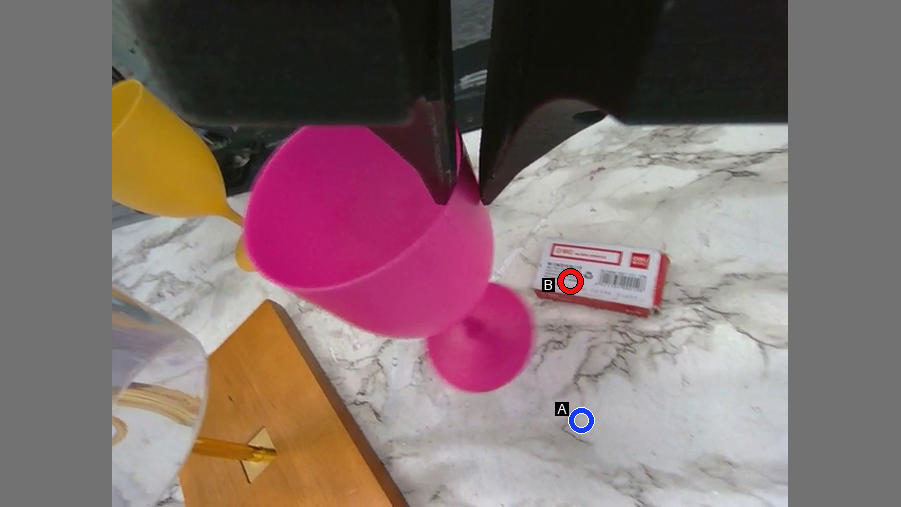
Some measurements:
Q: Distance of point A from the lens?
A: 22.5cm
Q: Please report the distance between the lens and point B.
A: 25.2cm
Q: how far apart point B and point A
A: 7.9cm
